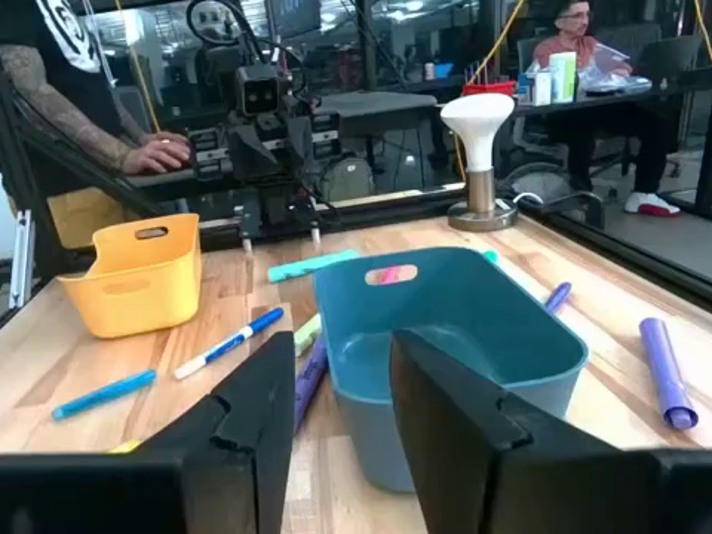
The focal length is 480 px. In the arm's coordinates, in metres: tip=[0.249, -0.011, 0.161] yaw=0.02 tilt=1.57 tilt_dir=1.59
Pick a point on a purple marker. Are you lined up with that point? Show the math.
Purple marker: pixel (680, 414)
Going straight down, the gripper lands: below the picture
Gap right in the picture ≈ 0.205 m
Gap up in the picture ≈ 0.153 m
Picture right, in the arm's axes = (cos(yaw), sin(yaw)) = (cos(0.02), sin(0.02)) = (1.000, 0.020)
Picture up, in the arm's axes = (-sin(yaw), cos(yaw)) = (-0.020, 1.000)
Move = gap right × picture right + gap up × picture up = 0.205 × (1.000, 0.020) + 0.153 × (-0.020, 1.000) = (0.202, 0.157) m
New position = tip + move = (0.249, -0.011) + (0.202, 0.157) = (0.451, 0.146) m
Length of the move = √(0.202² + 0.157²) = 0.256 m
Lined up (within 0.02 m)? 0.256 ≥ 0.02, so no
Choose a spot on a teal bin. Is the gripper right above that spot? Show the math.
Teal bin: pixel (462, 304)
Going straight down, the gripper lands: below the picture
Gap right in the picture ≈ 0.109 m
Gap up in the picture ≈ 0.281 m
Picture right, in the arm's axes = (cos(yaw), sin(yaw)) = (cos(0.02), sin(0.02)) = (1.000, 0.020)
Picture up, in the arm's axes = (-sin(yaw), cos(yaw)) = (-0.020, 1.000)
Move = gap right × picture right + gap up × picture up = 0.109 × (1.000, 0.020) + 0.281 × (-0.020, 1.000) = (0.103, 0.283) m
New position = tip + move = (0.249, -0.011) + (0.103, 0.283) = (0.352, 0.272) m
Length of the move = √(0.103² + 0.283²) = 0.301 m
Lined up (within 0.02 m)? 0.301 ≥ 0.02, so no
